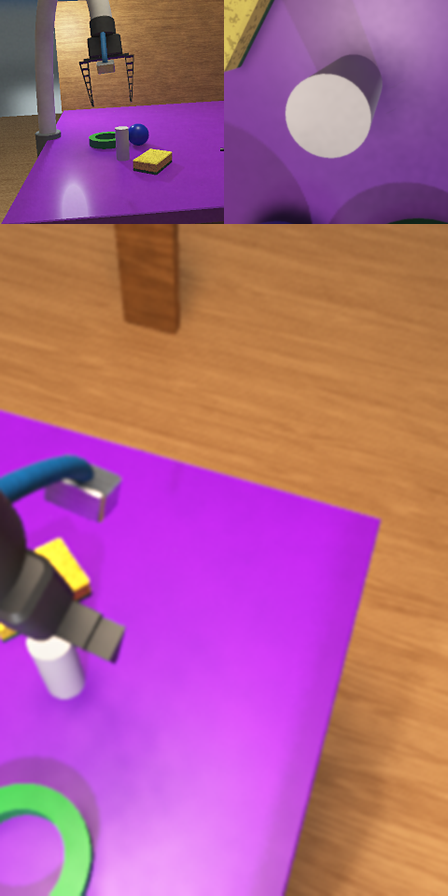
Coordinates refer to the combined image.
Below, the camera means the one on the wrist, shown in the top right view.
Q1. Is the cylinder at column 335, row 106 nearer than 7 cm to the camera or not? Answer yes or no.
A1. No.

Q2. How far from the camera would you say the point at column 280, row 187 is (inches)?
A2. 10.4 in.

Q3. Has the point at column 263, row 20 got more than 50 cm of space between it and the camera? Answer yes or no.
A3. No.

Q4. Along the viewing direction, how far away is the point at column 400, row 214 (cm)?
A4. 25.3 cm.

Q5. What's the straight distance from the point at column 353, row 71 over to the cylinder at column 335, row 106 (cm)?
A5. 2.6 cm.

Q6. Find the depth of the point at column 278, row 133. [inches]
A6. 10.0 in.

